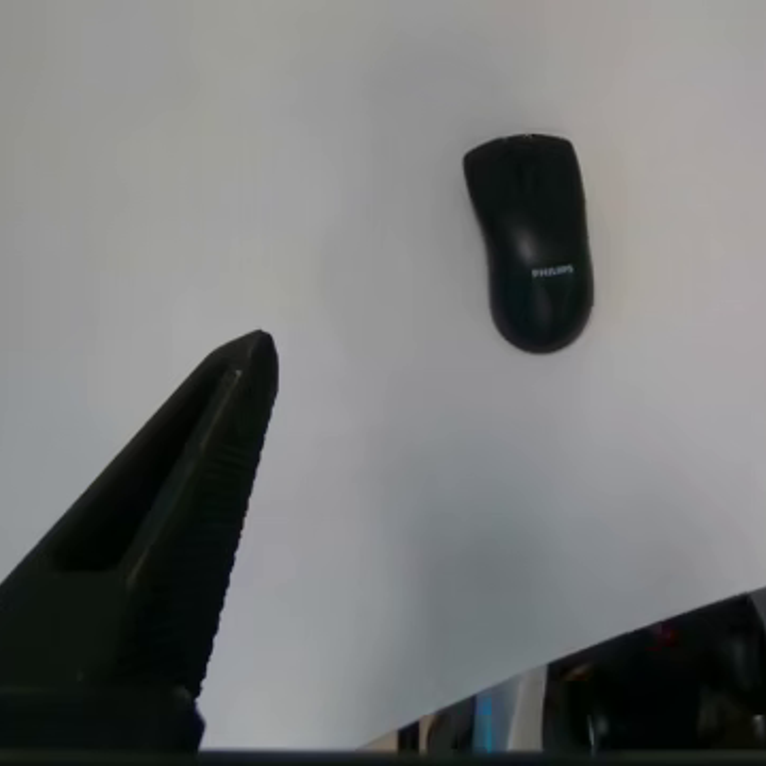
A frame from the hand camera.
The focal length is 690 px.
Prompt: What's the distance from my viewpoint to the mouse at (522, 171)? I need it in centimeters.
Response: 33.9 centimeters

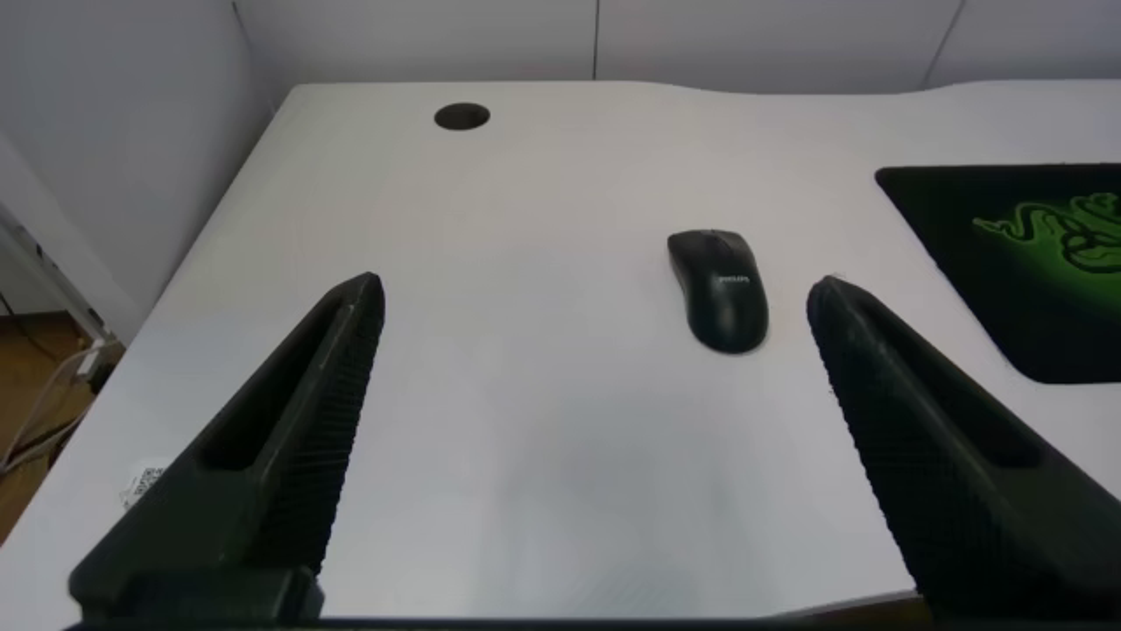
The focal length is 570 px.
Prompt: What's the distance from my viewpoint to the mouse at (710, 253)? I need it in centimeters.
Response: 40.4 centimeters

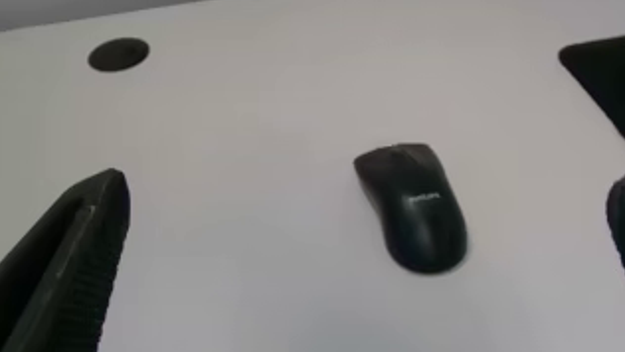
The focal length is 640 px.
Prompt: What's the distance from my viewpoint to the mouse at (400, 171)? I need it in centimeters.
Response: 43.7 centimeters

